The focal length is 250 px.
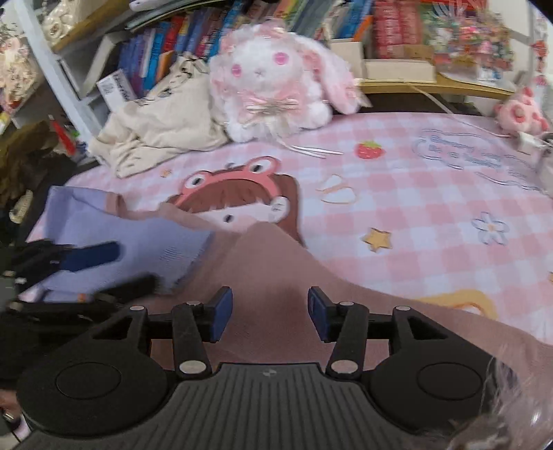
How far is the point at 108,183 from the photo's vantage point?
390 millimetres

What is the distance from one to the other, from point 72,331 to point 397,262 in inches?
9.23

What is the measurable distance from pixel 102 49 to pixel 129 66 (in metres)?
0.08

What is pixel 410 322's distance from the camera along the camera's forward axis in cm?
7.8

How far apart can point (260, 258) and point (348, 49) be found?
0.35 m

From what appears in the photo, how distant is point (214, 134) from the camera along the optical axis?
1.197 feet

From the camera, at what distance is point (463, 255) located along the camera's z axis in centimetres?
18.3

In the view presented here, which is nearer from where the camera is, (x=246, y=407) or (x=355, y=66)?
(x=246, y=407)

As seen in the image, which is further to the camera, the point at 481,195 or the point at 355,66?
the point at 355,66

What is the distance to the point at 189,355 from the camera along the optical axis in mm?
61

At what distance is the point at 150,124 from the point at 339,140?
312 millimetres

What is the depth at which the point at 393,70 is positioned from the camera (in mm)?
320

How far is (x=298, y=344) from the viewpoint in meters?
0.14

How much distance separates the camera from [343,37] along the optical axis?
0.33 m

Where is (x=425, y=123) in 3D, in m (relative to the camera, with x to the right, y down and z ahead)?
(0.239, -0.163, 0.315)

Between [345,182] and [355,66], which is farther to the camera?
[355,66]

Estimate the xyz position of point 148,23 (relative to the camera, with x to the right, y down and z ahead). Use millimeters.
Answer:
(-229, -398, 337)
